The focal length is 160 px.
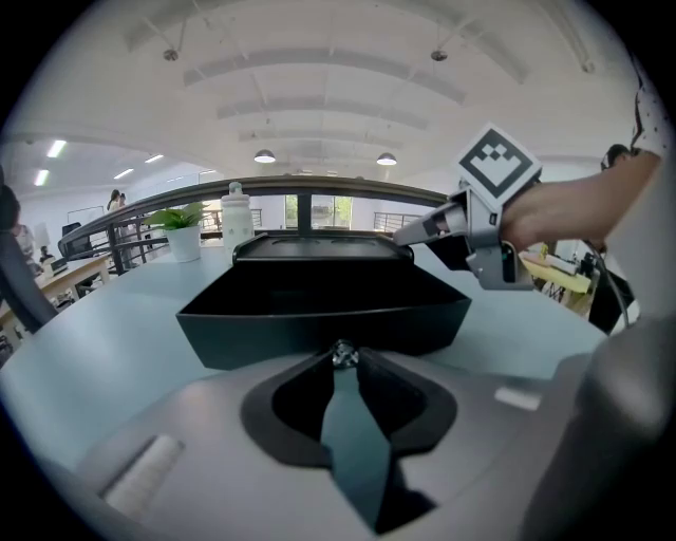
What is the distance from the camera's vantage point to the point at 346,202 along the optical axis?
7994mm

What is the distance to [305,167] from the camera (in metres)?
5.972

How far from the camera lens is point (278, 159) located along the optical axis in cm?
555.5

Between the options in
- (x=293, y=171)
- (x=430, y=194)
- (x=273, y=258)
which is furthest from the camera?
(x=293, y=171)

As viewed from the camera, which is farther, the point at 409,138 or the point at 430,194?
the point at 409,138

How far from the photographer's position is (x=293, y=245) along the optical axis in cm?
24.2

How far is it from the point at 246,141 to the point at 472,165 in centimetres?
666.0

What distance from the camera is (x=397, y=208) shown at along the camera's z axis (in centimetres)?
626.5

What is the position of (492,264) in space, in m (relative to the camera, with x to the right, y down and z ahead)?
(0.154, -0.007, 0.130)

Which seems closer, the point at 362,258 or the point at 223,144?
the point at 362,258

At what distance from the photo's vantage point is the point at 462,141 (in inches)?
104.41

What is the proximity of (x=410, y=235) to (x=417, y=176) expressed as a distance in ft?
19.555

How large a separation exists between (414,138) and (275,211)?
21.774ft

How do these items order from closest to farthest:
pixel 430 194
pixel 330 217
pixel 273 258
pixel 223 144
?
pixel 273 258 < pixel 430 194 < pixel 223 144 < pixel 330 217

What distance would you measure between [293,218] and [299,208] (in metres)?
7.986

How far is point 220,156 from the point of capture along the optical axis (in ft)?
10.755

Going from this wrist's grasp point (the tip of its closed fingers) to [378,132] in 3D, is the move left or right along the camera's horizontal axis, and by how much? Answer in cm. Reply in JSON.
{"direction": "right", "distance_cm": 107.3}

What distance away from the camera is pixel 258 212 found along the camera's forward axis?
6.548 m

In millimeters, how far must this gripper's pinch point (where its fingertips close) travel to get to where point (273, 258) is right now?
143

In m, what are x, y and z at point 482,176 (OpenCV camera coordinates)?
(0.123, -0.084, 0.103)

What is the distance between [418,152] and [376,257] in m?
6.087

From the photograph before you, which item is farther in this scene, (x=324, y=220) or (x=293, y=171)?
(x=324, y=220)

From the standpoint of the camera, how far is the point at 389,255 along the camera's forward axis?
0.221 metres

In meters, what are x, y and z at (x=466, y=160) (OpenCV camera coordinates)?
(0.114, -0.104, 0.110)

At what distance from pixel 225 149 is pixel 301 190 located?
211.81 inches

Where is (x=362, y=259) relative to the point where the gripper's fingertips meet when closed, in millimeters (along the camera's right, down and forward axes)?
(16, -69, 98)
